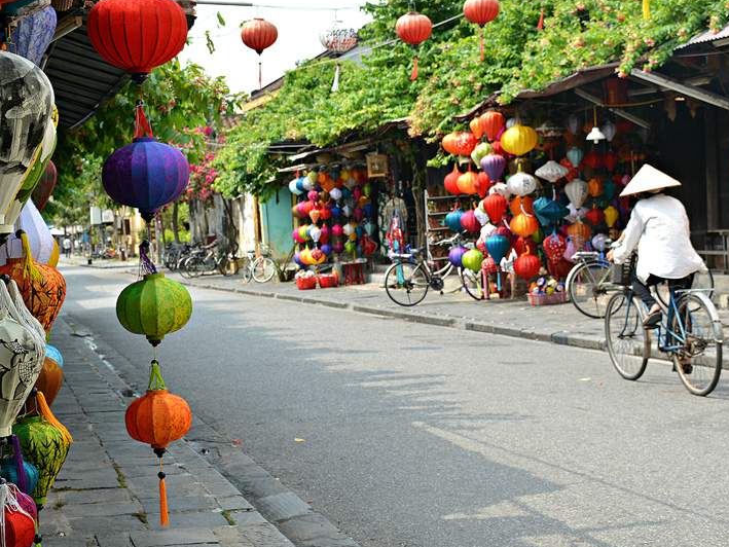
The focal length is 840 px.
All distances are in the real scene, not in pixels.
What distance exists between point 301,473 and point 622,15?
418 inches

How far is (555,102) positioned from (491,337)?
15.7 ft

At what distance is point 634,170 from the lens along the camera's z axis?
1523 cm

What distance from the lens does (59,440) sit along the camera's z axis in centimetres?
296

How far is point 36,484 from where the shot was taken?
2783 millimetres

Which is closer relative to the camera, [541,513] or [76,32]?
[541,513]

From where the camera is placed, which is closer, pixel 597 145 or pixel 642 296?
pixel 642 296

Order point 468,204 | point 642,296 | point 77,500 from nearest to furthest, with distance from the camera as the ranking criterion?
point 77,500, point 642,296, point 468,204

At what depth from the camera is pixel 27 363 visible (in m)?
2.27

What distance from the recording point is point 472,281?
17.4 metres

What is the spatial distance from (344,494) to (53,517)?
1711 millimetres

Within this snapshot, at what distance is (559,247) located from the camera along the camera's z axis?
1508cm

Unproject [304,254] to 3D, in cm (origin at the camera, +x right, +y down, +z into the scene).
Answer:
(-163, -52, 2297)

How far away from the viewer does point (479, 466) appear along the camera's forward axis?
555cm

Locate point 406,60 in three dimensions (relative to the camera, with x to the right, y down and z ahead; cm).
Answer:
(110, -557, 2184)

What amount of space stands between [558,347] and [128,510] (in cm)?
753

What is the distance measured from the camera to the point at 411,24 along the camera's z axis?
46.4 ft

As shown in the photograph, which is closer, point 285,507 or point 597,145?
point 285,507

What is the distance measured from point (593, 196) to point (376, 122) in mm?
6083

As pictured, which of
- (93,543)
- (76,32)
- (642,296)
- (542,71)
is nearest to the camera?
(93,543)

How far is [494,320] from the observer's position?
1338cm

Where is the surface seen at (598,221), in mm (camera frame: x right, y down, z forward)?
(4266, -945, 15162)

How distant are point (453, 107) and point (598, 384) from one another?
9417mm
